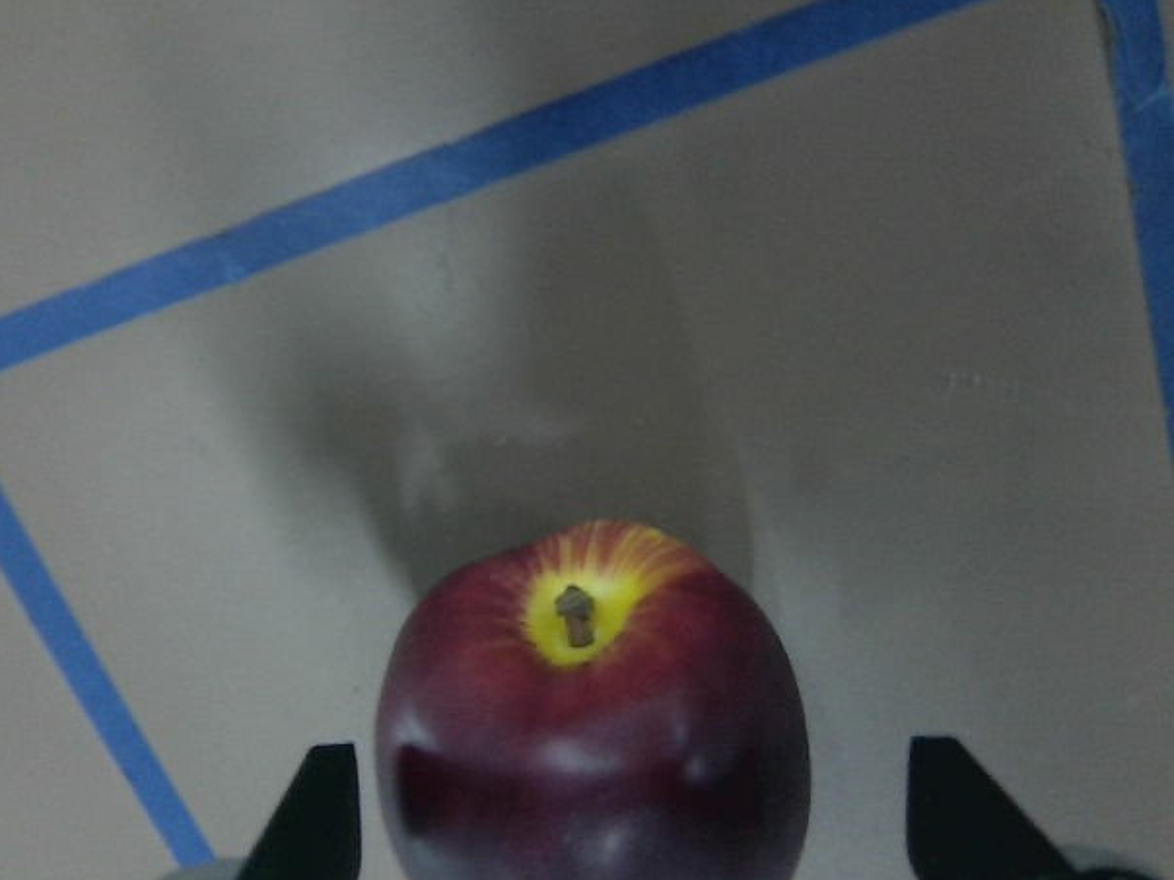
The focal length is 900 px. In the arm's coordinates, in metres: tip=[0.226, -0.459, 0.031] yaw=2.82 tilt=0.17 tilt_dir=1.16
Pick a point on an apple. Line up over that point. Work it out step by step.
Apple: at (593, 729)
Where the gripper would land: (627, 759)
Gap right in the image ≈ -0.006 m
Gap up in the image ≈ 0.017 m
Image right, in the arm's axes = (cos(yaw), sin(yaw)) = (cos(2.82), sin(2.82)) = (-0.949, 0.316)
Image up, in the arm's axes = (-sin(yaw), cos(yaw)) = (-0.316, -0.949)
Move = gap right * image right + gap up * image up = -0.006 * (-0.949, 0.316) + 0.017 * (-0.316, -0.949) = (0.000, -0.018) m
New position = tip + move = (0.226, -0.459) + (0.000, -0.018) = (0.226, -0.477) m
Length of the move = sqrt(0.000^2 + (-0.018)^2) = 0.018 m
Lined up before the move (within 0.02 m)? 0.018 < 0.02, so yes
